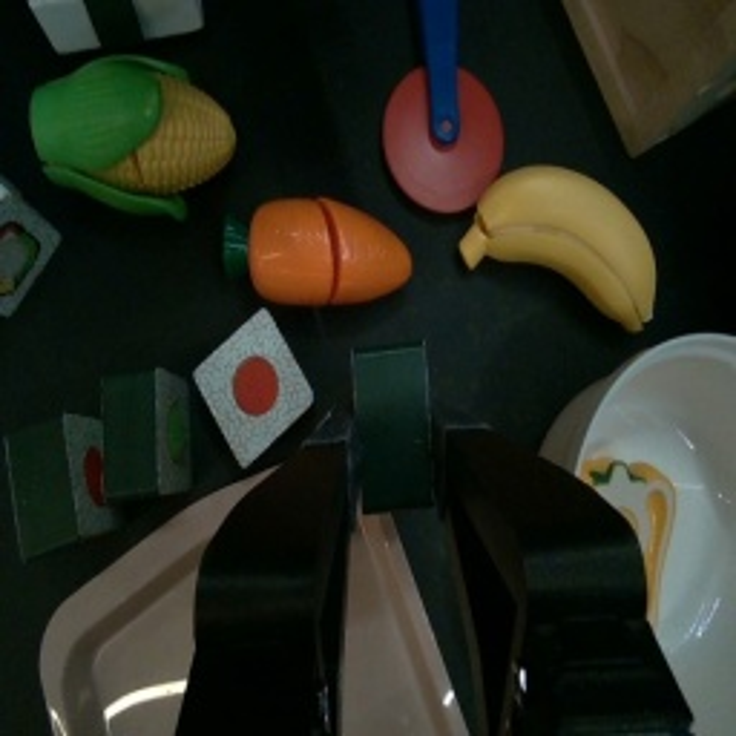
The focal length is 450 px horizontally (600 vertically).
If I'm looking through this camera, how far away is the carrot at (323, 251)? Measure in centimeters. ~17 centimeters.
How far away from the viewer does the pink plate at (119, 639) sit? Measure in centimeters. ~18 centimeters.
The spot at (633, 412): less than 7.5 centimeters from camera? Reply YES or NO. NO.
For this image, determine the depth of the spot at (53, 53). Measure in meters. ~0.21 meters.
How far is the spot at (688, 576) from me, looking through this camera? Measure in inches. ~7 inches.
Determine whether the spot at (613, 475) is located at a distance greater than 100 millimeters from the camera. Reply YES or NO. YES.
